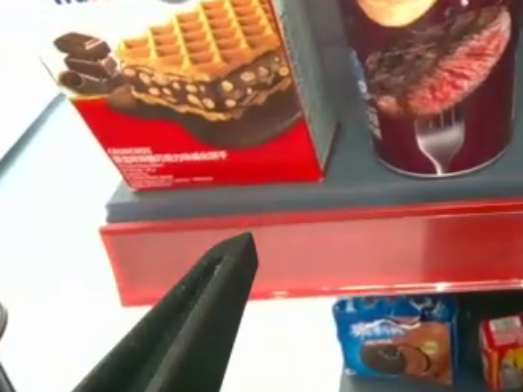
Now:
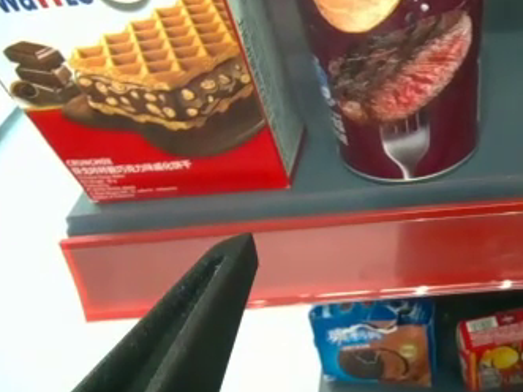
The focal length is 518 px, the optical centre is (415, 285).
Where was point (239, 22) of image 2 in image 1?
[280, 15]
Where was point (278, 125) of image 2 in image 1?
[314, 118]
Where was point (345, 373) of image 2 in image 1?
[366, 368]
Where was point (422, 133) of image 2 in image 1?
[457, 129]
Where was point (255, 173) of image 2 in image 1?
[289, 165]
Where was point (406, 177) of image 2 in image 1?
[439, 173]
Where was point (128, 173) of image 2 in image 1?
[166, 162]
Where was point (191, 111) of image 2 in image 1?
[230, 102]
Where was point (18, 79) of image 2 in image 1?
[66, 69]
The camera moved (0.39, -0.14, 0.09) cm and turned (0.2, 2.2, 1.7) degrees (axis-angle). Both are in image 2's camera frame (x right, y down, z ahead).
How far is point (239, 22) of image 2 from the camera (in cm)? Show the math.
In image 1: (280, 15)
Lens distortion: small
Without the rotation = (280, 15) rotated by (-0.2, -2.2, -1.7) degrees = (251, 19)
Disparity in x = 251 - 239 = 12 px
Pixels from centre = 251 - 415 = -164 px
Depth = (focal length * move right - pixels from centre * move ahead) / disparity = (518 * 0.39 - (-164) * 0.09) / 12 = (202.02 - (-14.76)) / 12 = 216.78 / 12 = 18.1 cm
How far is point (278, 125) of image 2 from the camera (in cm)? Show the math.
In image 1: (314, 118)
Lens distortion: small
Without the rotation = (314, 118) rotated by (-0.2, -2.2, -1.7) degrees = (288, 122)
Disparity in x = 288 - 278 = 10 px
Pixels from centre = 288 - 415 = -127 px
Depth = (focal length * move right - pixels from centre * move ahead) / disparity = (518 * 0.39 - (-127) * 0.09) / 10 = (202.02 - (-11.43)) / 10 = 213.45 / 10 = 21.3 cm
